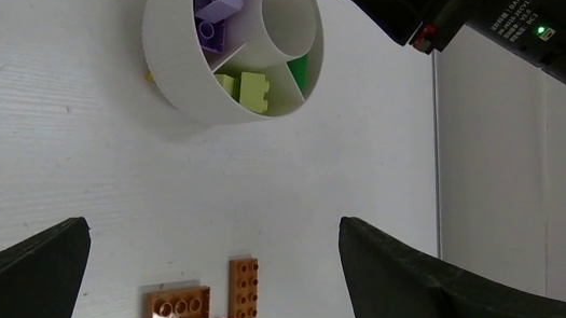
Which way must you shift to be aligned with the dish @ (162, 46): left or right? left
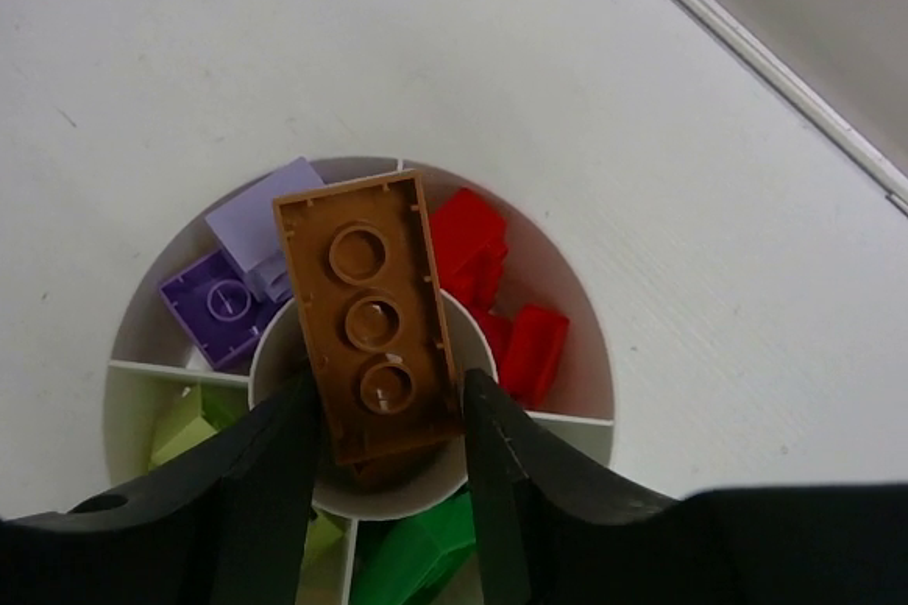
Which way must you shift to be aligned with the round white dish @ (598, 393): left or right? right
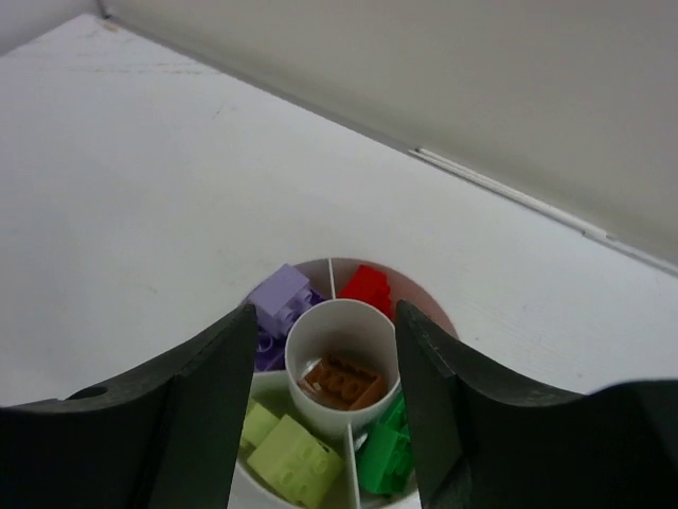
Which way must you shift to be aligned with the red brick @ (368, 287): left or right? right
